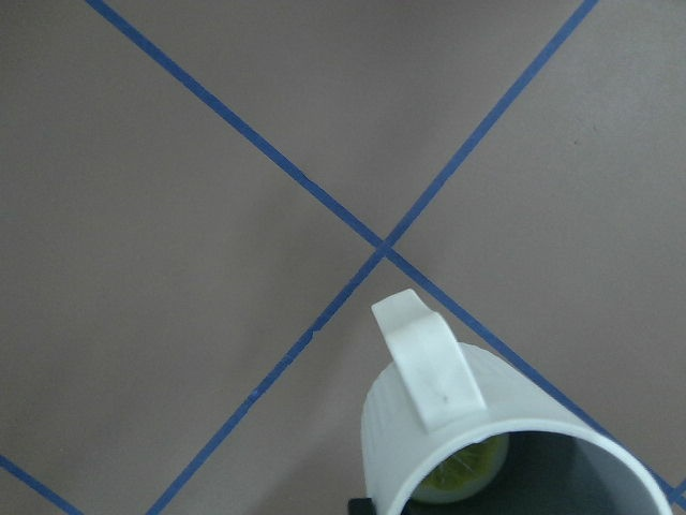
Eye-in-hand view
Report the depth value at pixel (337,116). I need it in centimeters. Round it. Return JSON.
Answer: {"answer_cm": 45}
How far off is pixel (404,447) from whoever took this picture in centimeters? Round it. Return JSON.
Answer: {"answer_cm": 15}
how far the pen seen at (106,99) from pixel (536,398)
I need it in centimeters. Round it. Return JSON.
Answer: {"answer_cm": null}
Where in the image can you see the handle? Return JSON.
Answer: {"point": [429, 366]}
